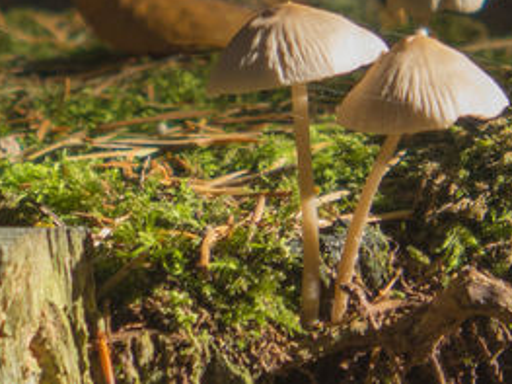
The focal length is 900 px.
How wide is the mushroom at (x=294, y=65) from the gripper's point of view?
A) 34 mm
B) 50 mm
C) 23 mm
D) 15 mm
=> A
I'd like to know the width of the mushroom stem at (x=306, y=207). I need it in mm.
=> 3 mm
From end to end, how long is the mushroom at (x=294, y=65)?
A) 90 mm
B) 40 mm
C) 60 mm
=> C
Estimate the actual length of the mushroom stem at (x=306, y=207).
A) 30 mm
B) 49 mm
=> B
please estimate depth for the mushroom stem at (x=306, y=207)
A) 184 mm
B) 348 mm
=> A
